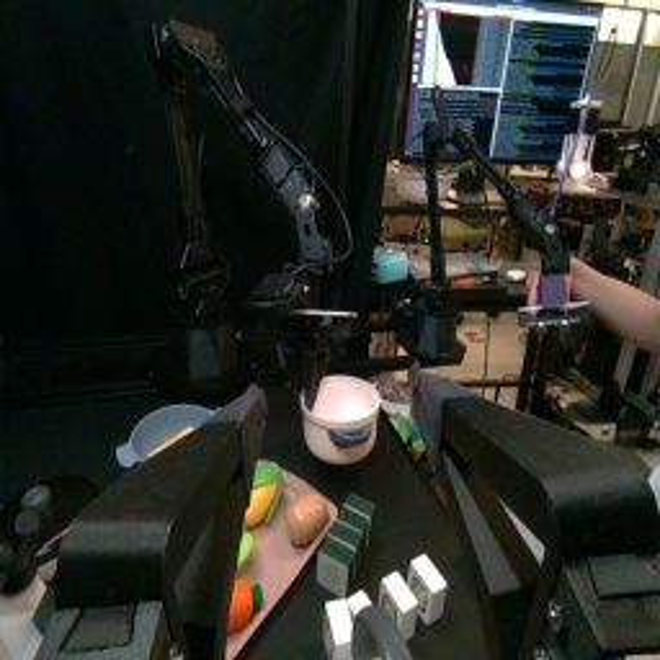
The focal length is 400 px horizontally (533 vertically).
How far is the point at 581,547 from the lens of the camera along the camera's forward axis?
71 mm

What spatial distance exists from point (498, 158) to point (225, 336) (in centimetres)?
81.3

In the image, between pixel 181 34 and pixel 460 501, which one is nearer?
pixel 460 501

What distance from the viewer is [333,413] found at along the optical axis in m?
0.633

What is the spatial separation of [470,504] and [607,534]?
45 mm

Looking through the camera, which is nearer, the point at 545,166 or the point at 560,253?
the point at 560,253

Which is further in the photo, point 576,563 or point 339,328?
point 339,328

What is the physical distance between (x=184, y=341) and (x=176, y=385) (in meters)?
0.057

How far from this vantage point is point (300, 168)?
55.5 cm

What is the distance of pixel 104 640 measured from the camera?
0.066 metres

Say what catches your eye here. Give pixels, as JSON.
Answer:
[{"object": "pink tray", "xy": [282, 563]}, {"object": "pot", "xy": [341, 416]}, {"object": "white blocks", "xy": [388, 601]}]

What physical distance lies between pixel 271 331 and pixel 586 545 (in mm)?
435

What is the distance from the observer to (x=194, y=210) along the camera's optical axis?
0.613m

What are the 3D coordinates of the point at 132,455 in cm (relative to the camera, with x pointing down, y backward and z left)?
(12.8, -55.9, 26.7)

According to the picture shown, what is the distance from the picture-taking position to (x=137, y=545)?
71 mm

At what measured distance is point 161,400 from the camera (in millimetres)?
697

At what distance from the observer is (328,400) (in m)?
0.645

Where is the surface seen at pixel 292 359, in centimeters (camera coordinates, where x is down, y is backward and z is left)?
(2.5, -51.5, 3.9)
